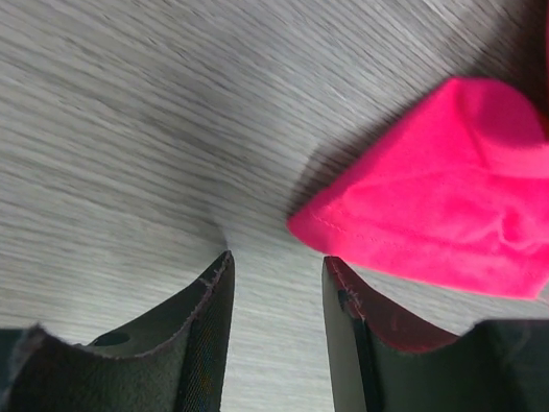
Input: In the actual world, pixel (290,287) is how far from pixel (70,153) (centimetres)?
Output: 9.5
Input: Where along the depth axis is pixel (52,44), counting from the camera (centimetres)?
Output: 10.4
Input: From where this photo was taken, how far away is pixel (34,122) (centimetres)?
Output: 11.1
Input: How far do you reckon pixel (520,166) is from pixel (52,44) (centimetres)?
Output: 15.1
